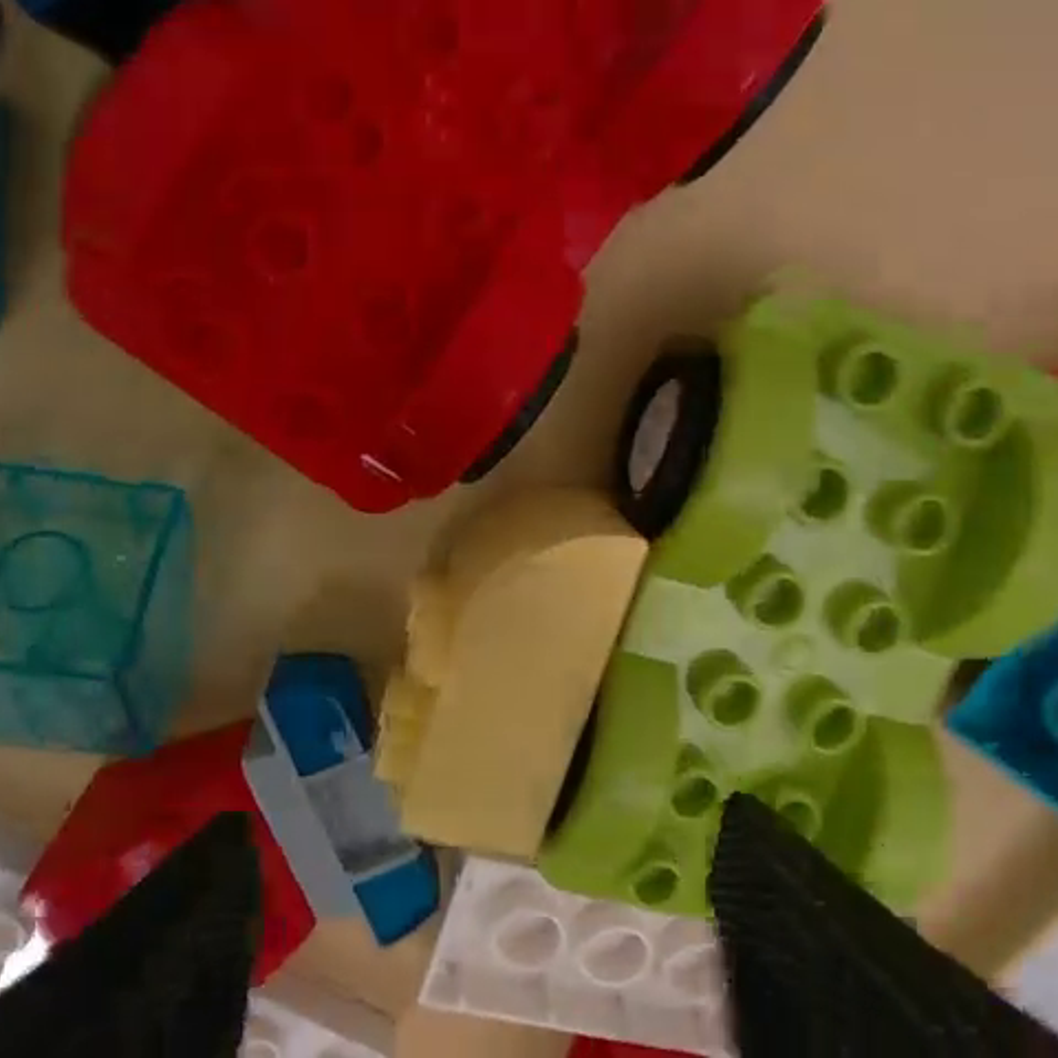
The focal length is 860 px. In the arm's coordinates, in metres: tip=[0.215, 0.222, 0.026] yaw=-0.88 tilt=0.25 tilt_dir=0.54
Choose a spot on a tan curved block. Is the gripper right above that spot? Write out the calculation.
Tan curved block: at (530, 675)
Where the gripper would land: (474, 754)
Gap right in the image ≈ 0.007 m
Gap up in the image ≈ 0.012 m
Image right, in the arm's axes = (cos(yaw), sin(yaw)) = (cos(-0.88), sin(-0.88)) = (0.637, -0.771)
Image up, in the arm's axes = (-sin(yaw), cos(yaw)) = (0.771, 0.637)
Move = gap right × image right + gap up × image up = 0.007 × (0.637, -0.771) + 0.012 × (0.771, 0.637) = (0.014, 0.002) m
Goal = tip + move = (0.215, 0.222) + (0.014, 0.002) = (0.229, 0.224) m
Distance to move = √(0.014² + 0.002²) = 0.014 m
Lined up (within 0.02 m)? 0.014 < 0.02, so yes
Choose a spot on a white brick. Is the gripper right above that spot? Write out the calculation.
White brick: at (571, 953)
Where the gripper would land: (474, 754)
Gap right in the image ≈ 0.017 m
Gap up in the image ≈ -0.045 m
Image right, in the arm's axes = (cos(yaw), sin(yaw)) = (cos(-0.88), sin(-0.88)) = (0.637, -0.771)
Image up, in the arm's axes = (-sin(yaw), cos(yaw)) = (0.771, 0.637)
Move = gap right × image right + gap up × image up = 0.017 × (0.637, -0.771) + (-0.045) × (0.771, 0.637) = (-0.024, -0.042) m
Goal = tip + move = (0.215, 0.222) + (-0.024, -0.042) = (0.191, 0.180) m
Distance to move = √((-0.024)² + (-0.042)²) = 0.048 m
Lined up (within 0.02 m)? 0.048 ≥ 0.02, so no
